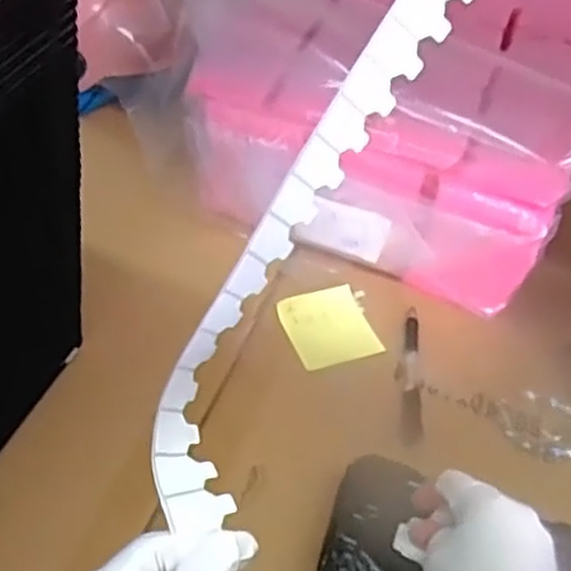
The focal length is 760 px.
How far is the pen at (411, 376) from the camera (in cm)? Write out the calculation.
Edges: (408, 310), (414, 443)
Actual size across the view ≈ 11.1 cm
Apparent size = √((414 - 408)² + (443 - 310)²) = 133 px
Distance from the camera = focal length × actual size / apparent size = 760 × 11.1 / 133 = 63.4 cm
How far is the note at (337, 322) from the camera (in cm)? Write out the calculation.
Edges: (276, 304), (385, 350)
Actual size across the view ≈ 10.3 cm
Apparent size = √((385 - 276)² + (350 - 304)²) = 118 px
Distance from the camera = focal length × actual size / apparent size = 760 × 10.3 / 118 = 66.3 cm
